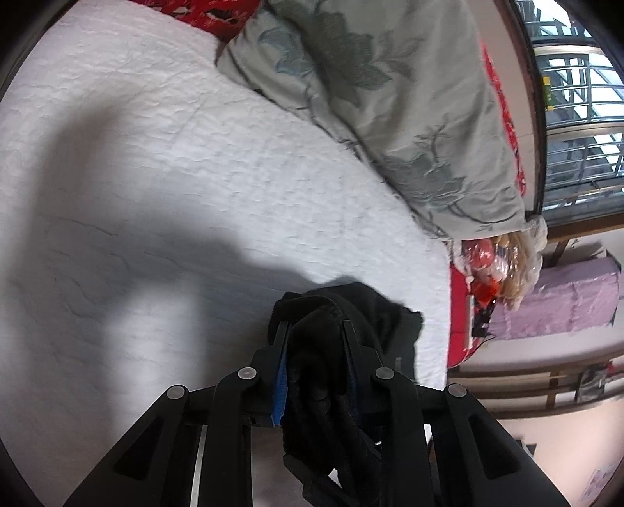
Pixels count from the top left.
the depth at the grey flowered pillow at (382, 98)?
About 9.7 inches from the camera.
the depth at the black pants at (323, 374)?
About 3.7 inches from the camera.
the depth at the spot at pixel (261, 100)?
About 9.0 inches from the camera.
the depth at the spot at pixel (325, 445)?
About 3.2 inches from the camera.
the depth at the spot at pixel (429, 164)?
About 12.9 inches from the camera.
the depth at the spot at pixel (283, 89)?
About 9.4 inches from the camera.
